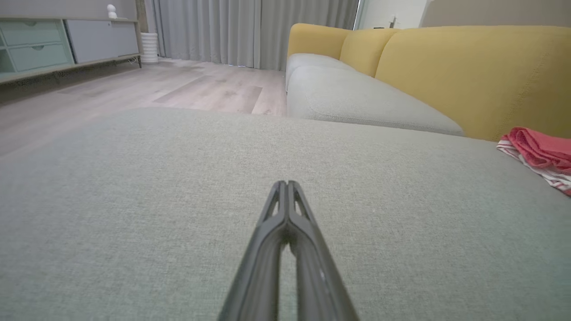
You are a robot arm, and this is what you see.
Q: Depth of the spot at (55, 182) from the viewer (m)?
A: ~0.219 metres
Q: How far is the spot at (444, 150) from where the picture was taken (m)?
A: ~0.377 metres
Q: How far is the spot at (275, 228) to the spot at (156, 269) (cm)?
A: ~13.5 centimetres
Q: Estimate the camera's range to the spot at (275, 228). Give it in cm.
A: ~7.4 centimetres
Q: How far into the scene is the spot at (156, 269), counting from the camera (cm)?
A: ~15.8 centimetres
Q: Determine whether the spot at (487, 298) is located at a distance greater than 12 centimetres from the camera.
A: Yes
